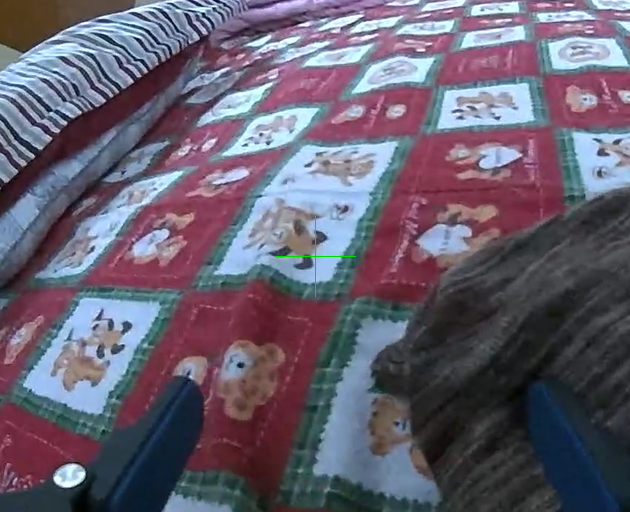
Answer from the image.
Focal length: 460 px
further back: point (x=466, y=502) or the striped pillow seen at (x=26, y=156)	the striped pillow seen at (x=26, y=156)
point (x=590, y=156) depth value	0.22 meters
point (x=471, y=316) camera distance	0.11 meters
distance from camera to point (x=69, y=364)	0.21 meters
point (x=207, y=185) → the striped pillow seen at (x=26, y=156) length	0.18 meters
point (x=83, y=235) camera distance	0.34 meters
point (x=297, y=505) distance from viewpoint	0.13 meters
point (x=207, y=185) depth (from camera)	0.33 meters
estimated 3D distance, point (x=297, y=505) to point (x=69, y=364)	0.16 meters
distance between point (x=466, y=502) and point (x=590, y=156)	0.21 meters
